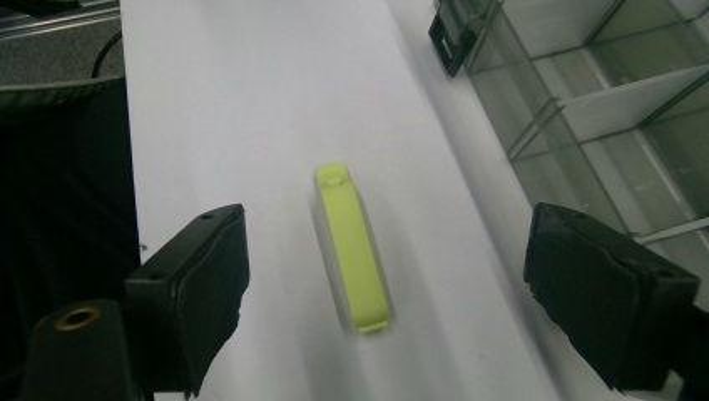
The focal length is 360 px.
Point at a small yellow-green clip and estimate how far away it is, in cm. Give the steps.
Location: (368, 303)
Edge pixels: (333, 165), (374, 330)
Size in the image = √((374 − 333)² + (330 − 165)²) = 170 px
Actual size ≈ 6.7 cm
Depth = focal length × actual size / size in the image = 360 × 6.7 / 170 = 14.2 cm
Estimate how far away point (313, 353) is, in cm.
13.1
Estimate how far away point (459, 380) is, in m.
0.128
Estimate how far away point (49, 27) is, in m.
1.015
